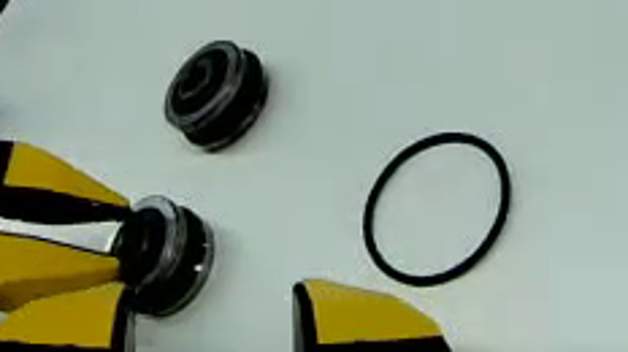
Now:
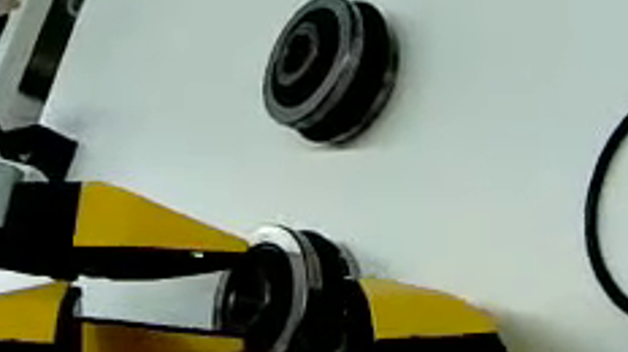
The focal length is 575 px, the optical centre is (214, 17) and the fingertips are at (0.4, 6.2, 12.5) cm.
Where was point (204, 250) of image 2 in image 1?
[100, 201]
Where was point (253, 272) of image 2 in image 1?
[140, 227]
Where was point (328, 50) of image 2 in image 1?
[217, 80]
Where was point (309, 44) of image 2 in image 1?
[204, 73]
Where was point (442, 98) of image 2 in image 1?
[291, 126]
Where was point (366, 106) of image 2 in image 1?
[237, 124]
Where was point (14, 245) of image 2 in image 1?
out of view
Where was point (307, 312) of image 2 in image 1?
[173, 260]
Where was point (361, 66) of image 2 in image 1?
[237, 95]
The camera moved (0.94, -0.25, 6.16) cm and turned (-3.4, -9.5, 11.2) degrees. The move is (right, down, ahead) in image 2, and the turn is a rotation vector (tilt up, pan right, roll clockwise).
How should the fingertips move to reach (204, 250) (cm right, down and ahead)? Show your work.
In image 1: (100, 201)
Lens distortion: large, but it has little effect on this depth
Corrected for the turn = (100, 201) rotated by (3.4, 9.5, -11.2) degrees = (231, 171)
Shift in y = 171 - 250 = -79 px
Pixels from centre = 171 - 17 = 154 px
Depth = (focal length * move down - pixels from centre * move ahead) / shift = (575 * (-0.25) - 154 * 6.16) / (-79) = (-143.75 - 948.64) / (-79) = -1092.39 / (-79) = 13.8 cm
Right of the camera ~ -0.3 cm
Down from the camera ~ 5.9 cm
Offset = (right, down, depth) - fingertips = (-0.3, 5.9, 13.8) - (0.4, 6.2, 12.5) = (-0.7, -0.3, 1.3) cm
Between the fingers? maybe
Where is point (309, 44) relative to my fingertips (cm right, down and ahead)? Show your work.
In image 1: (204, 73)
Lens distortion: small
Corrected for the turn = (204, 73) rotated by (3.4, 9.5, -11.2) degrees = (307, 31)
Shift in y = 31 - 44 = -13 px
Pixels from centre = 31 - 17 = 14 px
Depth = (focal length * move down - pixels from centre * move ahead) / shift = (575 * (-0.25) - 14 * 6.16) / (-13) = (-143.75 - 86.24) / (-13) = -229.99 / (-13) = 17.7 cm
Right of the camera = (x - centre x) * depth / focal length = (309 - 214) * 17.7 / 575 = 2.9 cm
Down from the camera = (y - centre y) * depth / focal length = (44 - 17) * 17.7 / 575 = 0.8 cm
Offset = (right, down, depth) - fingertips = (2.9, 0.8, 17.7) - (0.4, 6.2, 12.5) = (2.5, -5.4, 5.2) cm
Between the fingers? no
